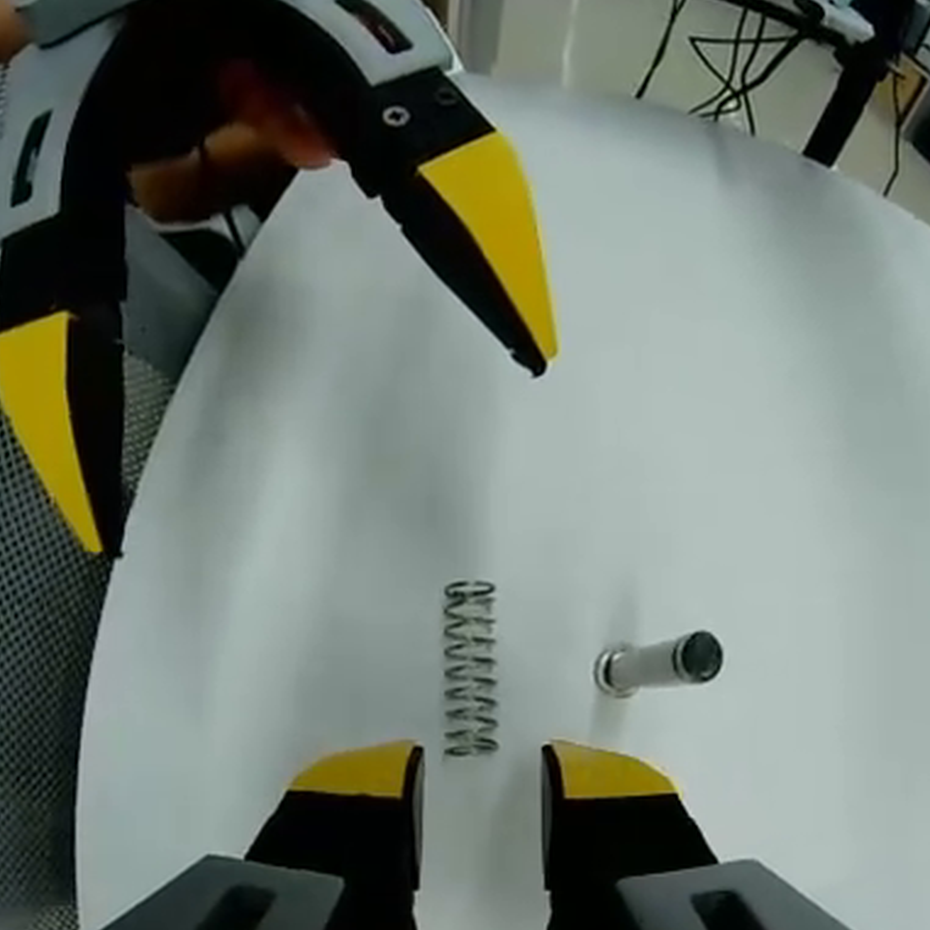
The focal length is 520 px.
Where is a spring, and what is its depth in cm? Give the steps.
Location: (469, 599)
Edge pixels: (471, 582), (471, 755)
Span in the image = 755 − 582 = 173 px
True span ≈ 5.3 cm
Depth = focal length × true span ÷ span in the image = 520 × 5.3 ÷ 173 = 15.9 cm
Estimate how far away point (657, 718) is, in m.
0.146
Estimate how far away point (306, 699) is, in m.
0.146
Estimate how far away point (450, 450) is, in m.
0.175
